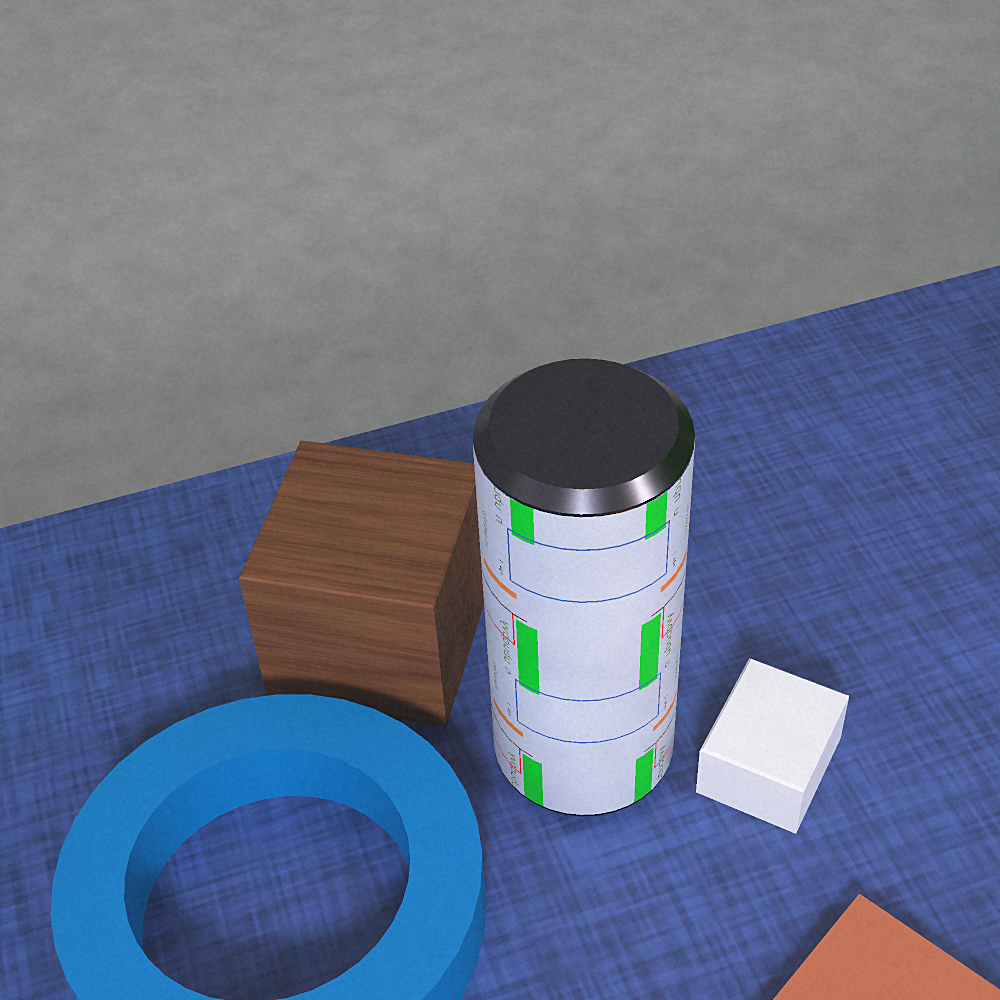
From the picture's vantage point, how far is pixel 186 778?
0.441 meters

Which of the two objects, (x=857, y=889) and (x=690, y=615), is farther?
(x=690, y=615)

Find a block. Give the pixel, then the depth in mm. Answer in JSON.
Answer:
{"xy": [771, 744], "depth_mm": 443}

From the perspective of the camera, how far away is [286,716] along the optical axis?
0.454 metres

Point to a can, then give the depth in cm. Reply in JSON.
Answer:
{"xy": [583, 578], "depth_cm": 37.5}

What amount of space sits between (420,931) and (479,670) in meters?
0.106

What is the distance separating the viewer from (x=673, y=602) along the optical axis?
1.314ft

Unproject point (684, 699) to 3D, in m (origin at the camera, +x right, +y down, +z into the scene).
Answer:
(0.056, 0.061, 0.482)

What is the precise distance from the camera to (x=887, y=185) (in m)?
2.208

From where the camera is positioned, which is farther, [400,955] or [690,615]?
[690,615]

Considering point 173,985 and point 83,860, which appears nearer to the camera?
point 173,985

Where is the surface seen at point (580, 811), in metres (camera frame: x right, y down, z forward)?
(0.023, 0.088, 0.449)

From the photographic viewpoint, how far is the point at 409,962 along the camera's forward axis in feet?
1.312

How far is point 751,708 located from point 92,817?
0.186 m

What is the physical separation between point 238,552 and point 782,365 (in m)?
0.211

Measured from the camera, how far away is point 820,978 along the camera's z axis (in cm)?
40.9

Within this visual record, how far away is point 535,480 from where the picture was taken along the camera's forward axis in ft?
1.187

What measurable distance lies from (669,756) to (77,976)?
17.2cm

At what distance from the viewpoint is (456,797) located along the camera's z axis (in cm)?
43.3
